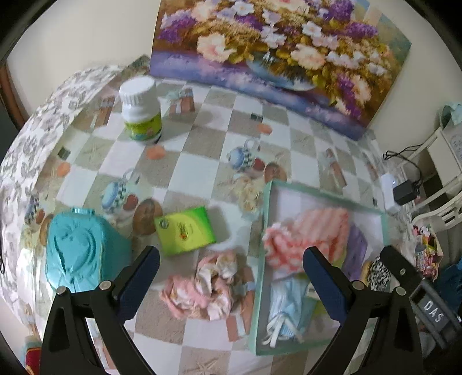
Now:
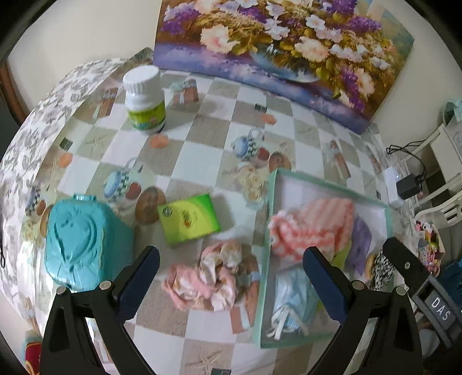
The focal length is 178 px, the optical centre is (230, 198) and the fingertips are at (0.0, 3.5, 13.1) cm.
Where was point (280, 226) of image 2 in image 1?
[274, 238]
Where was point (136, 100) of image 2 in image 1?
[132, 112]
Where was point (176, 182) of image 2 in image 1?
[172, 193]
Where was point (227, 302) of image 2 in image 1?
[223, 311]
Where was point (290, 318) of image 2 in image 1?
[285, 326]
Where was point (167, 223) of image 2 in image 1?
[164, 235]
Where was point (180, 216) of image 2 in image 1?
[176, 228]
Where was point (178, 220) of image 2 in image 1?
[174, 233]
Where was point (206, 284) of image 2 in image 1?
[202, 294]
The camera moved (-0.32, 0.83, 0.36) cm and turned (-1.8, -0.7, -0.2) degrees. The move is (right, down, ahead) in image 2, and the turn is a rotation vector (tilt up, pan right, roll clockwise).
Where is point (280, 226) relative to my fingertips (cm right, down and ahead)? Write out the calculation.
Match in image 1: (274, 238)
Lens distortion: small
Corrected for the turn = (274, 238) rotated by (1.8, 0.7, 0.2) degrees = (276, 232)
Parallax in y = 232 − 226 = 6 px, too small to triangulate
Depth by eye ≈ 20.6 cm
Right of the camera ≈ 6.0 cm
Down from the camera ≈ 3.4 cm
From the fingertips = (right, down, depth) − fingertips = (6.0, 3.4, 20.6) − (0.0, 3.5, 13.1) = (6.0, -0.1, 7.5) cm
If I closed now, would that point be between the fingertips? no
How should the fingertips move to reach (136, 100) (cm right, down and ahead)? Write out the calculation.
Match in image 1: (132, 112)
Lens distortion: too large to triangulate
Depth by eye ≈ 18.3 cm
Right of the camera ≈ -12.4 cm
Down from the camera ≈ -12.9 cm
From the fingertips = (right, down, depth) − fingertips = (-12.4, -12.9, 18.3) − (0.0, 3.5, 13.1) = (-12.4, -16.4, 5.2) cm
If I closed now, would that point be between the fingertips? no
